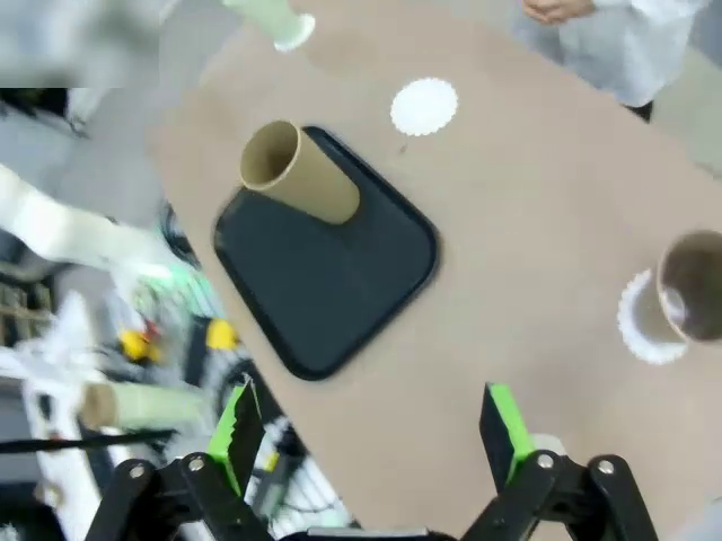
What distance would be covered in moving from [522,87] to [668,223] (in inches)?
10.00

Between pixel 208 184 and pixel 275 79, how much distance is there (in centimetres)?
23.3

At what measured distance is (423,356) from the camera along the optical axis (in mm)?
466

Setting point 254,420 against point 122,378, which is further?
point 122,378

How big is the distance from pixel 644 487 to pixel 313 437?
409mm

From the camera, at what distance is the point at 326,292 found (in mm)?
533

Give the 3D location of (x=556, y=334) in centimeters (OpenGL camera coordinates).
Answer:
(20.3, -5.6, -40.5)

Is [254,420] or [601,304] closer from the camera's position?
[254,420]

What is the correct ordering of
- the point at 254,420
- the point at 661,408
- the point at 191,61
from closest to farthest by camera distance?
the point at 254,420 → the point at 661,408 → the point at 191,61

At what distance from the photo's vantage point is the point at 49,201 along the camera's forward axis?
61.7cm

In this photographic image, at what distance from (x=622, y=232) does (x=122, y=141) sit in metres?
3.35

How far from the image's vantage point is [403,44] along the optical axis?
57.3 centimetres

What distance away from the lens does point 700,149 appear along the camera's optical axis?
1052 millimetres

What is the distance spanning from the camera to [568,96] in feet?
1.45

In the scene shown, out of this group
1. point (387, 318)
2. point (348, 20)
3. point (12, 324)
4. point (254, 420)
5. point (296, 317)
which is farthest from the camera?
point (12, 324)

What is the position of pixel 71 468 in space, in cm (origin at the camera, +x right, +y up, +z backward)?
(-83.8, -52.9, -85.8)

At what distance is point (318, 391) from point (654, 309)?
415 millimetres

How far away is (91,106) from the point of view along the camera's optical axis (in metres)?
3.14

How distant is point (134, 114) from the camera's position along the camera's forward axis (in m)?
2.70

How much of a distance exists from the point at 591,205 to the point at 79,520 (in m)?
1.39

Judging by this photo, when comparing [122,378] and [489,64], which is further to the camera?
[122,378]

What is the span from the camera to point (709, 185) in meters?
0.34

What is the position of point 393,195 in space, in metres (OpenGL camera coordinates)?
(0.033, 0.109, -0.509)
